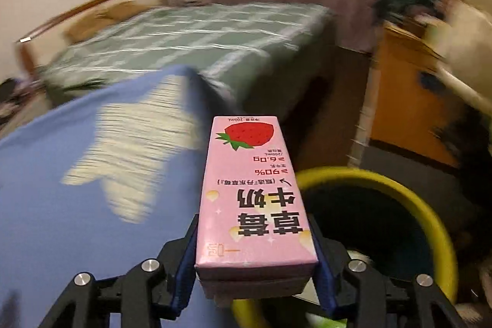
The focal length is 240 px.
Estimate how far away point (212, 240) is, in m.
0.089
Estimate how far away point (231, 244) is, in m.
0.088
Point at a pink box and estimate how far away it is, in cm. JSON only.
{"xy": [255, 250], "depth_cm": 8.7}
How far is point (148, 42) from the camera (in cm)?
123.2
